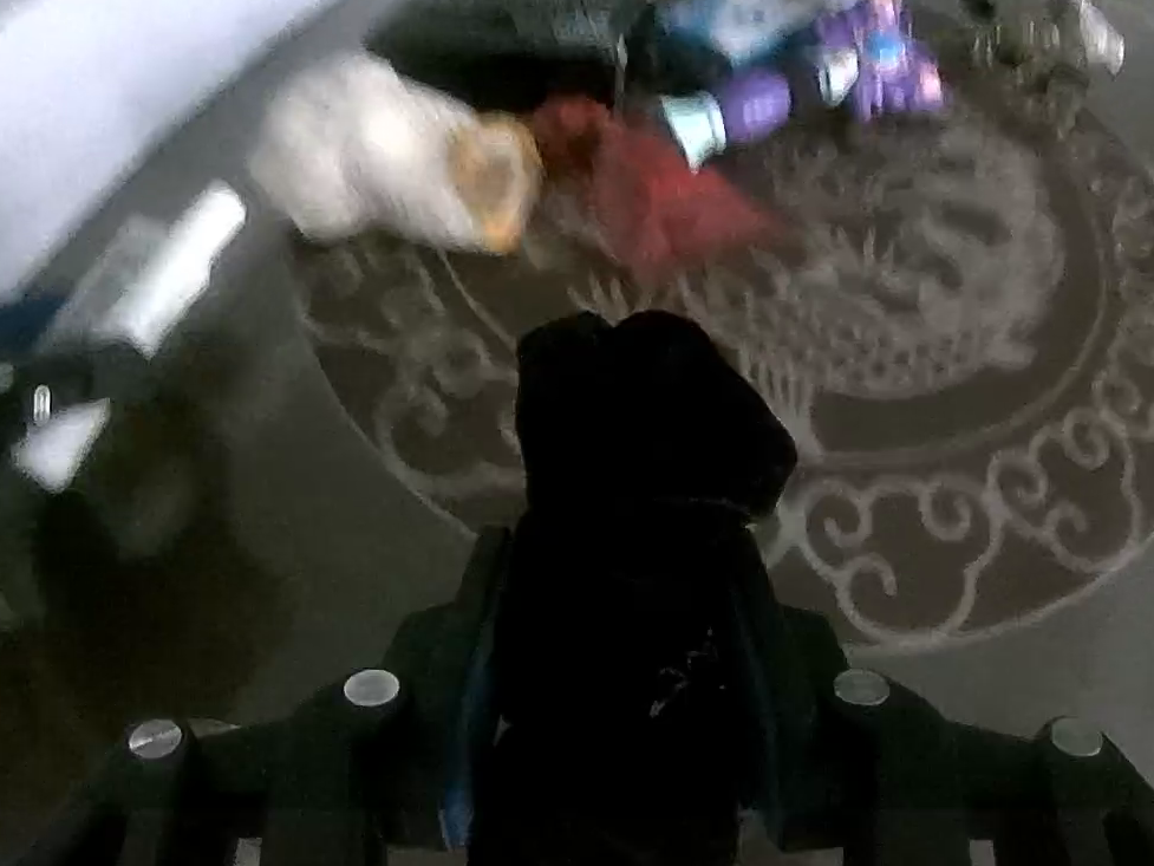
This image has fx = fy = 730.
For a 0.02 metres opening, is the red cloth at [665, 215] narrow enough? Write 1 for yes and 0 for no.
0
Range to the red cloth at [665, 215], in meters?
0.193
